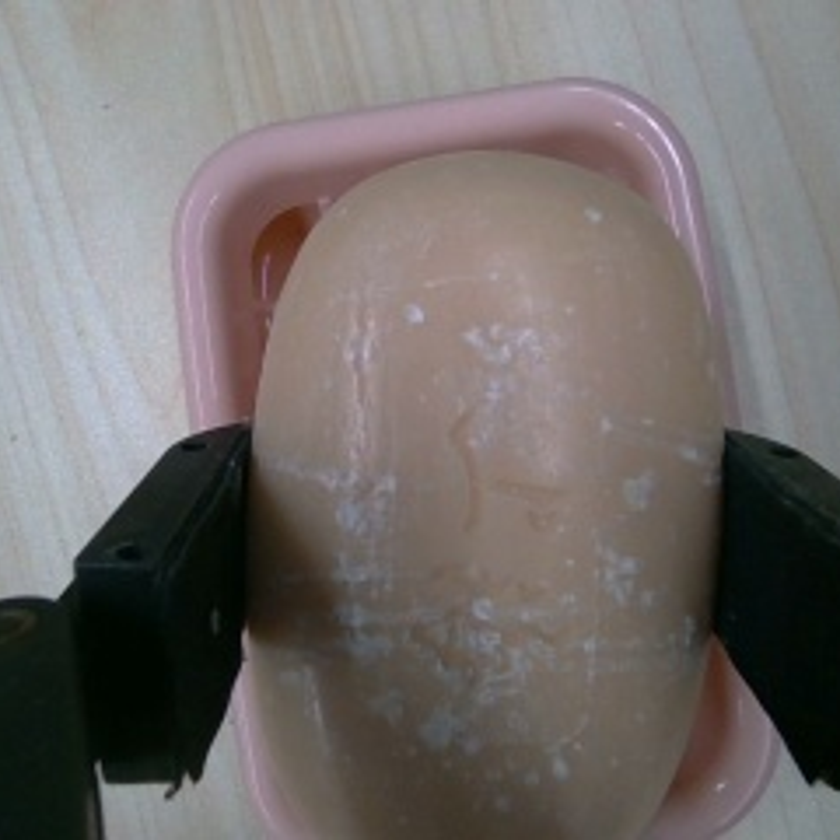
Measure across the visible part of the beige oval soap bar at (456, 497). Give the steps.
Physical size ≈ 5.0 cm
Opposite edges: (253, 497), (719, 497)
Apparent size = 719 - 253 = 466 px
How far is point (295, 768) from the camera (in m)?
0.082
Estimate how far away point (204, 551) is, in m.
0.073
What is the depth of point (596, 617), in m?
0.073
